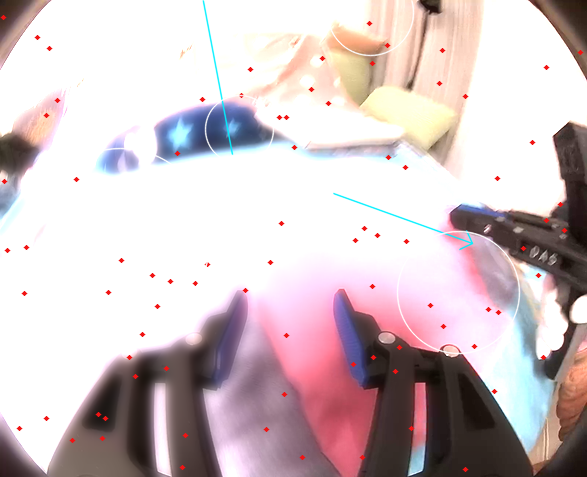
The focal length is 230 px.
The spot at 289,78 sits 34.9 inches from the camera.
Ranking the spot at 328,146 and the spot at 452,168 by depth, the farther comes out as the spot at 452,168.
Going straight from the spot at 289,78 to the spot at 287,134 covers 31.6 inches.
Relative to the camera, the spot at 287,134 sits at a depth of 13.6 inches.
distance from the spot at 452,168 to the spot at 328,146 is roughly 43.5 inches
